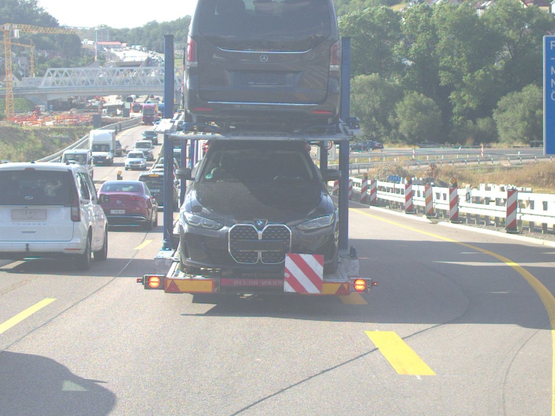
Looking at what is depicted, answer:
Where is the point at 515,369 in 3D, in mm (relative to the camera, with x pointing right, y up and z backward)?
(1940, -1309, -10998)

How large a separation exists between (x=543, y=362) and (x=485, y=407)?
2495mm

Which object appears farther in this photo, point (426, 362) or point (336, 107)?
point (336, 107)

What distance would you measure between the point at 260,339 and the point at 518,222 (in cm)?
2411

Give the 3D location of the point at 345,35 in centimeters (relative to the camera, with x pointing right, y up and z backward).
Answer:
(77, 194, -1525)

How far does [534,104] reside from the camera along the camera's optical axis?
3441cm

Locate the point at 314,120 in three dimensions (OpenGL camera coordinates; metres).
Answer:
(0.45, 1.05, -16.14)

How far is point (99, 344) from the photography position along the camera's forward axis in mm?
12182

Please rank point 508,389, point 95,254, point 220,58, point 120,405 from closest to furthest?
point 120,405 → point 508,389 → point 220,58 → point 95,254

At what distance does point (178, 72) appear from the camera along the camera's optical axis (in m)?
18.1

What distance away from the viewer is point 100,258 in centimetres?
2242

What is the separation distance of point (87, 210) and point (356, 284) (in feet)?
26.5

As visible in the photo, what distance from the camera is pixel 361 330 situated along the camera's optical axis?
14.1 m

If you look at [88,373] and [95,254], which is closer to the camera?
[88,373]

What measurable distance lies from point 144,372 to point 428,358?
255cm

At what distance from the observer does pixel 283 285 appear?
1491 centimetres

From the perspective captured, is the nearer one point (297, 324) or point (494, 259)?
point (297, 324)

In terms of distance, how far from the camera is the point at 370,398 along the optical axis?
30.9 feet

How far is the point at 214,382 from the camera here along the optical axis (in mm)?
9989

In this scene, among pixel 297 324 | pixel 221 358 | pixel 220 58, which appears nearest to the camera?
pixel 221 358

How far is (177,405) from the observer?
885cm

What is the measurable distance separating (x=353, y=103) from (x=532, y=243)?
16768 mm

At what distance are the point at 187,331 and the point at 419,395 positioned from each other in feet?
13.6
